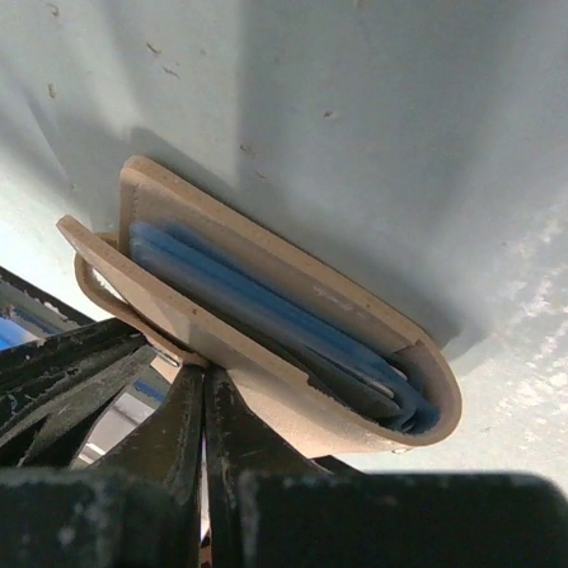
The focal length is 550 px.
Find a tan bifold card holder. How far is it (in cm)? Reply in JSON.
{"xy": [153, 193], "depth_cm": 9.4}
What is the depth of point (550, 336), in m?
0.073
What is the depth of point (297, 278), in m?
0.092
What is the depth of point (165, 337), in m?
0.133
